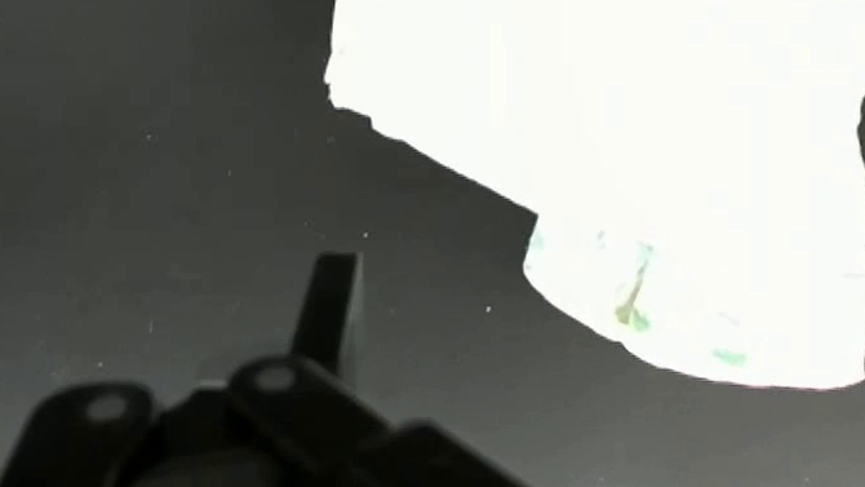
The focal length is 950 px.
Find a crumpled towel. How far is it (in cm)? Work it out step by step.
Location: (670, 61)
Edges: (334, 20), (860, 151)
Apparent span = √((860 - 334)² + (151 - 20)²) = 542 px
Real span ≈ 17.4 cm
Depth = focal length · real span / apparent span = 950 · 17.4 / 542 = 30.5 cm
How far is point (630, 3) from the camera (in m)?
0.289
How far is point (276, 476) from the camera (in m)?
0.107
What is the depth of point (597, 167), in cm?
31.4
